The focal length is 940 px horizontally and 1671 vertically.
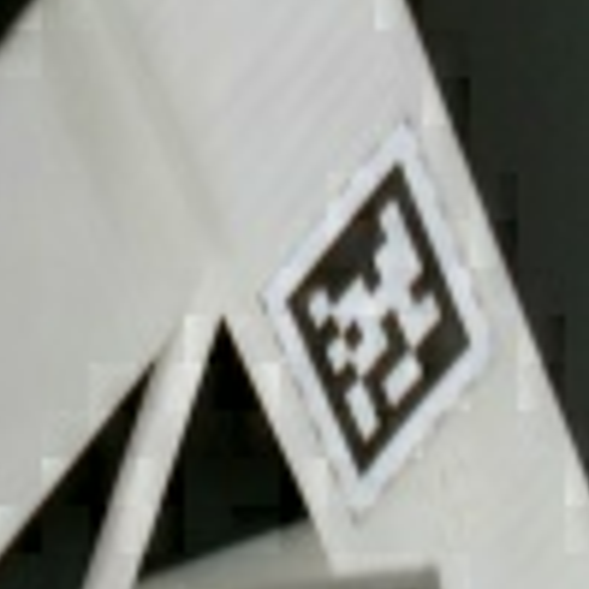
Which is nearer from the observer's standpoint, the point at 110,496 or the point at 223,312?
the point at 223,312

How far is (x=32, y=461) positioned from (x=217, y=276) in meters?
0.029

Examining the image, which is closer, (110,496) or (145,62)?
(145,62)

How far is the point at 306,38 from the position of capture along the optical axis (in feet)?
0.423

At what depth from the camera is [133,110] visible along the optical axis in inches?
4.96

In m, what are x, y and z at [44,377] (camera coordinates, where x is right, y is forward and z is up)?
(-0.034, 0.125, -0.006)

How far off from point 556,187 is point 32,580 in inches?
3.79

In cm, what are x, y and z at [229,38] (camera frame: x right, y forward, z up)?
(-0.9, 12.7, 2.0)

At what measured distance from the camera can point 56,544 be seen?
0.160 m

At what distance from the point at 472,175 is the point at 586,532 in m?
0.036

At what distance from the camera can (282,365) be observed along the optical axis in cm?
13.6

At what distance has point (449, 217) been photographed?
136 millimetres

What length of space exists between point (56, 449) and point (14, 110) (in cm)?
2.7

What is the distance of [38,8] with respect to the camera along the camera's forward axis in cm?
12.0

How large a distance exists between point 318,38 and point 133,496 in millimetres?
48

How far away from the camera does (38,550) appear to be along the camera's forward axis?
160 millimetres

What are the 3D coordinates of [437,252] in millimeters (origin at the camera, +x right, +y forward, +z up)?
(21, 137, 3)

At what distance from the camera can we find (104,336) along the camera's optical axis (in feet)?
0.412

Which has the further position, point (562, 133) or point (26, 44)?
point (562, 133)

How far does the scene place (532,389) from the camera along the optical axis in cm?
14.3
